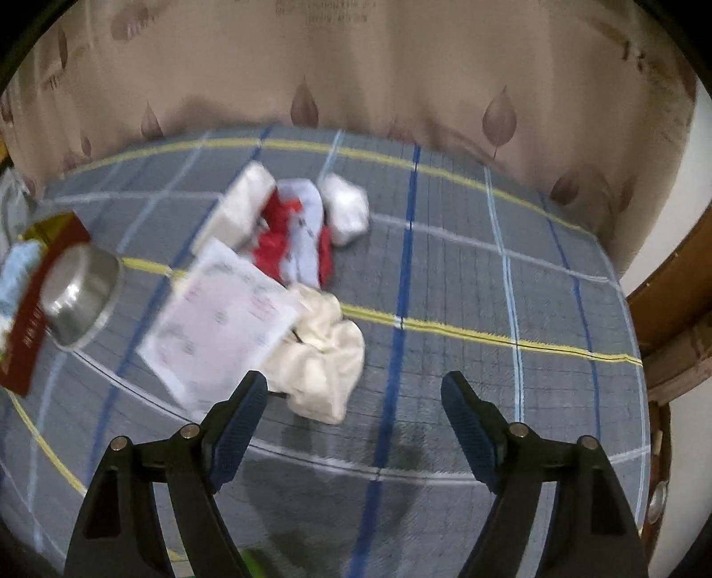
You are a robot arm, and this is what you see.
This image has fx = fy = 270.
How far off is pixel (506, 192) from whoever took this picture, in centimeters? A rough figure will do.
It's about 32 centimeters away.
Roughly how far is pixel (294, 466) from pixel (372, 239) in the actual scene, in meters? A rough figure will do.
Somewhere around 0.20 meters.
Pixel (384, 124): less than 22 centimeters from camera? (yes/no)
no
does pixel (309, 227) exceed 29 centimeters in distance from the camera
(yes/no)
no
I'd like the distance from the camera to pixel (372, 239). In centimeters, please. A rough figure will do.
It's about 25 centimeters away.
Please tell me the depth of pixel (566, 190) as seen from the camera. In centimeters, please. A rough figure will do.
Roughly 33 centimeters from the viewpoint.
